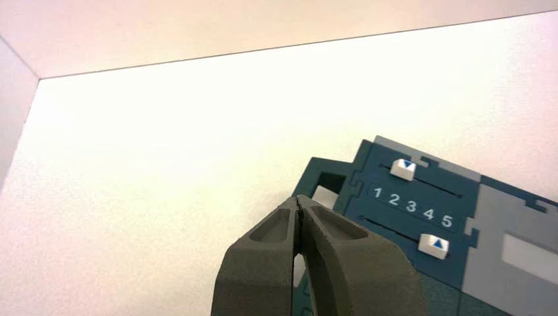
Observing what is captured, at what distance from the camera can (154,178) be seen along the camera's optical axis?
35.7 cm

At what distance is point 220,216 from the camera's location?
331 millimetres

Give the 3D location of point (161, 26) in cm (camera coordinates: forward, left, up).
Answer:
(41.1, 16.9, 19.3)

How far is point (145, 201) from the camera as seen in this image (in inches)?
13.44

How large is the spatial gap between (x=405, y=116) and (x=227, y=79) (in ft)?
0.878

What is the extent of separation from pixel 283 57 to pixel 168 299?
1.227ft

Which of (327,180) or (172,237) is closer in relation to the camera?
(327,180)

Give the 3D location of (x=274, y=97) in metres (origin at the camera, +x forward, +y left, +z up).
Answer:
(0.419, 0.005, 0.090)

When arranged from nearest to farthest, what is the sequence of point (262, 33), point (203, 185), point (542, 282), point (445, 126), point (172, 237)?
point (542, 282)
point (172, 237)
point (203, 185)
point (445, 126)
point (262, 33)

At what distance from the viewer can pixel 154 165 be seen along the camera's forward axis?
36.6cm

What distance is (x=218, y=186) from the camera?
1.146 ft

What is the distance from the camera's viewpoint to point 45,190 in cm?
35.2

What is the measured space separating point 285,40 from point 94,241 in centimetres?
39.0

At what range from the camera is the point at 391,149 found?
0.269 m

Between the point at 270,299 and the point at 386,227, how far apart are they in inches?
7.40

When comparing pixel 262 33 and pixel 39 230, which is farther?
pixel 262 33

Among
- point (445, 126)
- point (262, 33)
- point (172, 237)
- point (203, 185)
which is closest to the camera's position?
point (172, 237)

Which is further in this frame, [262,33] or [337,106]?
[262,33]

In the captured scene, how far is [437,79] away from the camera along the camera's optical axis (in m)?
0.432

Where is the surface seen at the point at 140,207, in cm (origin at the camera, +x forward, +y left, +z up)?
(33.8, 16.4, -5.7)

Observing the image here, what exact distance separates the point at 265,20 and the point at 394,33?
22.8cm

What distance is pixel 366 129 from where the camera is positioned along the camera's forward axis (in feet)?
1.271

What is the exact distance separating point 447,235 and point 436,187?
0.139ft
